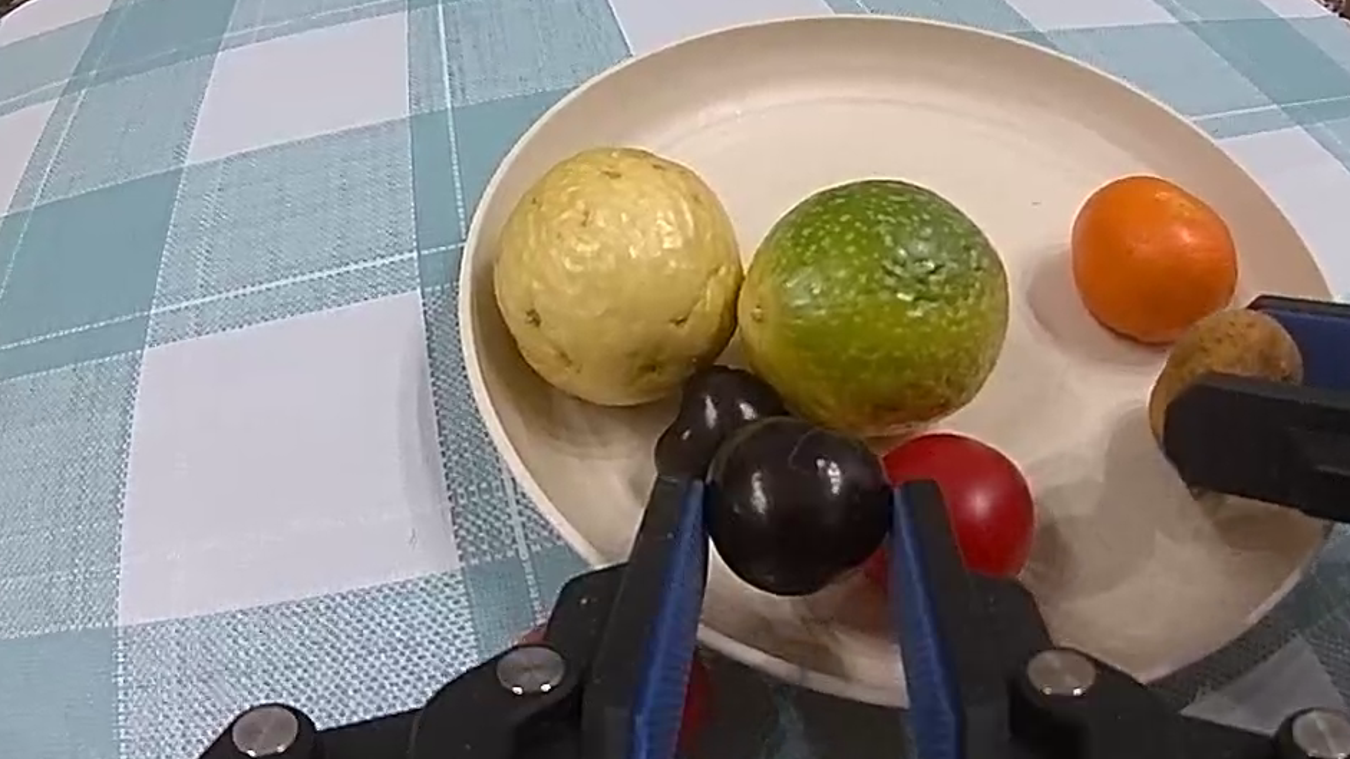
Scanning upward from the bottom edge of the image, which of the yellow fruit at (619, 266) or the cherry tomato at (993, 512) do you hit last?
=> the yellow fruit
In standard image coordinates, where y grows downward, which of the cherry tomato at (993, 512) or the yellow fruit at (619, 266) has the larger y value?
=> the cherry tomato
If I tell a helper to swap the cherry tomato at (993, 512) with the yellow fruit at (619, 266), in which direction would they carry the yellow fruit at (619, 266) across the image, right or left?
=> right
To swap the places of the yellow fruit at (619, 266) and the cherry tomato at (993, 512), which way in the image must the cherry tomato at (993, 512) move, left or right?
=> left
